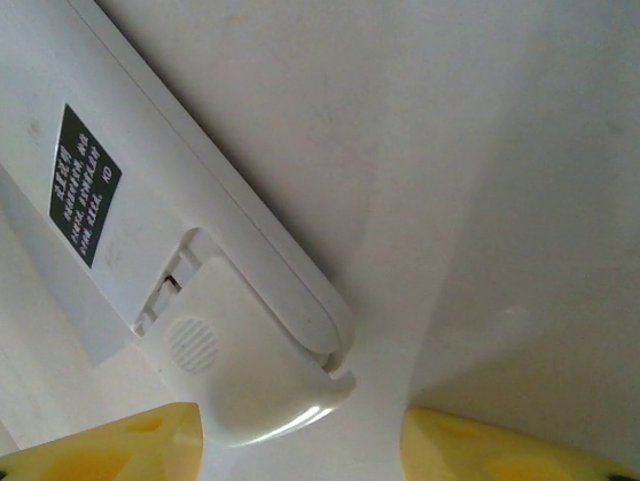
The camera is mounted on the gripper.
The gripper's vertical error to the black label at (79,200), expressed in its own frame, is 0.04 m up.
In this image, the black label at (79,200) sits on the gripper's left.
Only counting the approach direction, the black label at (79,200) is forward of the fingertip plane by 0.02 m.
